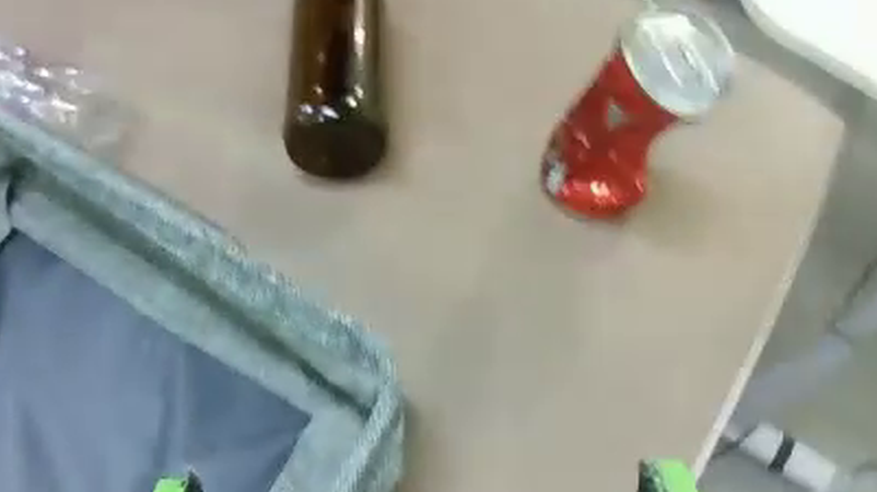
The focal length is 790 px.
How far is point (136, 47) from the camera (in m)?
0.466
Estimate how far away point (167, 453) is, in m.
0.348
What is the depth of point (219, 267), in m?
0.313
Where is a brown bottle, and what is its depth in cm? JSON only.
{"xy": [337, 121], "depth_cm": 37.6}
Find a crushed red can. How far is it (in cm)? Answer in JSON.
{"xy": [668, 71], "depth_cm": 29.9}
